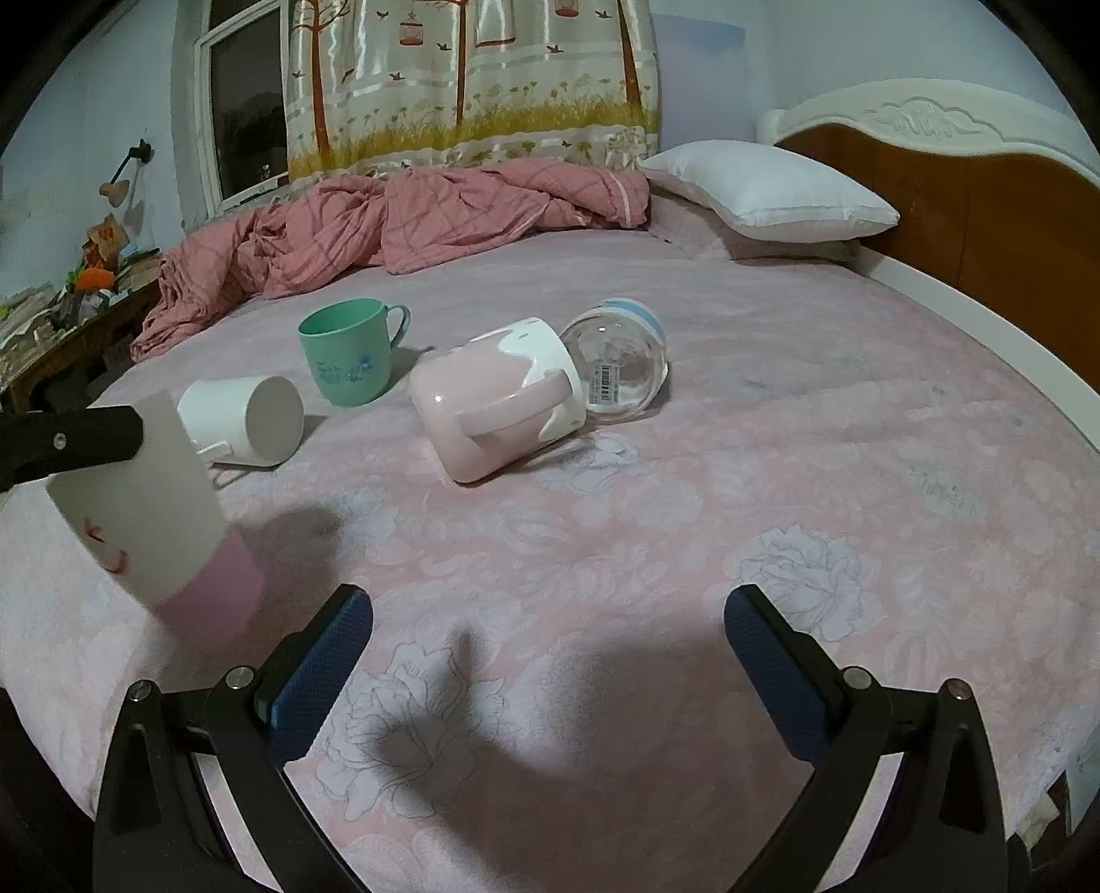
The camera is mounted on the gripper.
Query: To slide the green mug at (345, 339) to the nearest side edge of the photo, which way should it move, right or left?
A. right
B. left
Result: B
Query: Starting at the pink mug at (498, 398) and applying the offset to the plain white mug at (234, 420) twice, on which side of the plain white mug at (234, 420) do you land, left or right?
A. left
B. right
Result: A
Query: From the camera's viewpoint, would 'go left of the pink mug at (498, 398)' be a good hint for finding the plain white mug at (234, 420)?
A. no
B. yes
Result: B
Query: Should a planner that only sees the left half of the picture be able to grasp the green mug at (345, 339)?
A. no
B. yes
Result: B
